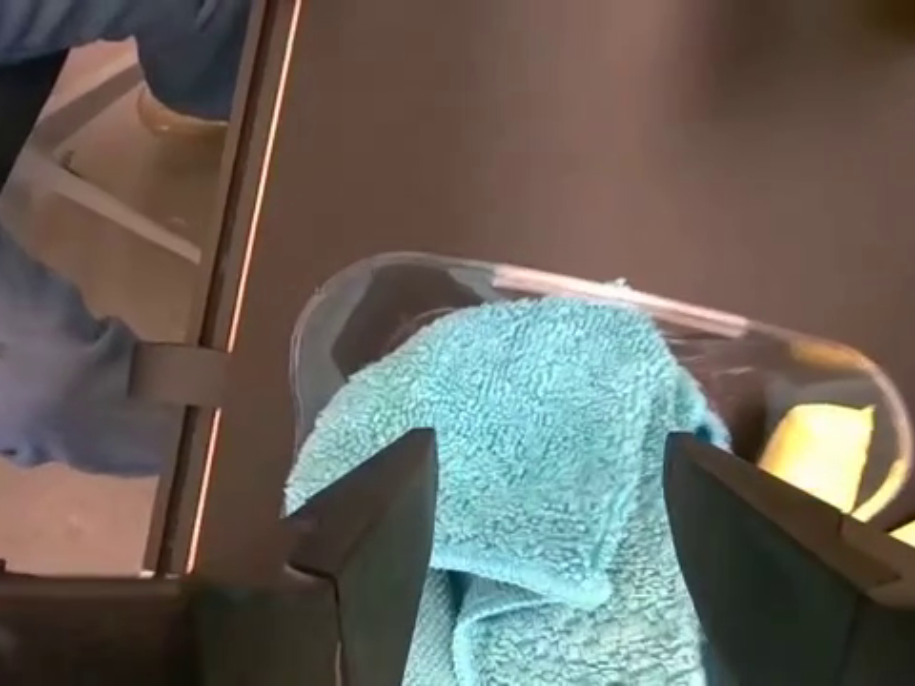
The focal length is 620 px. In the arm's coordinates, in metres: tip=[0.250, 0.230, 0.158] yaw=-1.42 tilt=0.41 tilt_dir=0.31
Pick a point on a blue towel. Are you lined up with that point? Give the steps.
Blue towel: at (548, 387)
Spot straight below the gripper: (553, 430)
Error right in the image: about -0.001 m
Error up in the image: about 0.011 m
Image right, in the arm's axes = (cos(yaw), sin(yaw)) = (cos(-1.42), sin(-1.42)) = (0.150, -0.989)
Image up, in the arm's axes = (-sin(yaw), cos(yaw)) = (0.989, 0.150)
Move = error right * image right + error up * image up = -0.001 * (0.150, -0.989) + 0.011 * (0.989, 0.150) = (0.011, 0.003) m
Goal = tip + move = (0.250, 0.230) + (0.011, 0.003) = (0.261, 0.233) m
Length of the move = sqrt(0.011^2 + 0.003^2) = 0.011 m
Lined up (within 0.02 m)? 0.011 < 0.02, so yes
